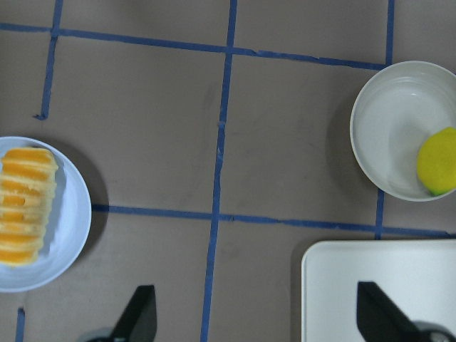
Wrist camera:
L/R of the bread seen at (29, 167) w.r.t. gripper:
left
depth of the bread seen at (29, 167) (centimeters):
41.2
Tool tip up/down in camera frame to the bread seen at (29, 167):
up
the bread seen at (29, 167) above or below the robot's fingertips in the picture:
above
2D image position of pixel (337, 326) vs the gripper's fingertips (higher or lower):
lower
